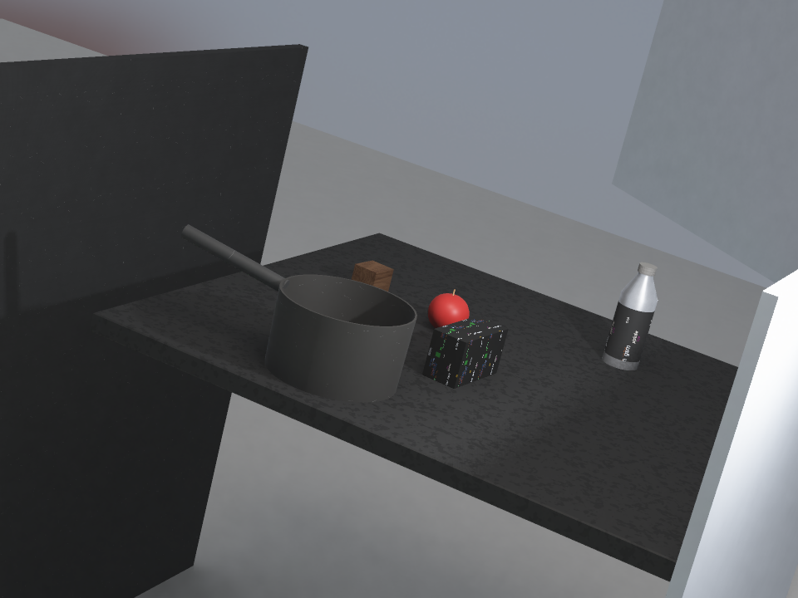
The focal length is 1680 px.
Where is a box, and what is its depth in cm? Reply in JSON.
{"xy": [465, 351], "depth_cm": 246.0}
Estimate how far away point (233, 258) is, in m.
2.41
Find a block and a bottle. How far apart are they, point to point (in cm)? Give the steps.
Block: at (373, 274), depth ≈ 279.1 cm
Bottle: at (632, 321), depth ≈ 273.1 cm
Difference across the image ≈ 42.8 cm
Depth difference = 279.1 - 273.1 = 6.0 cm
Total distance = sqrt(difference across the image^2 + depth difference^2) = sqrt(42.8^2 + 6.0^2) = 43.2 cm
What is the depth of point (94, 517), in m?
3.11
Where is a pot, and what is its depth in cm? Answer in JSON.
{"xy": [324, 340], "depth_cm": 229.5}
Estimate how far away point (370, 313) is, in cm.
247.6
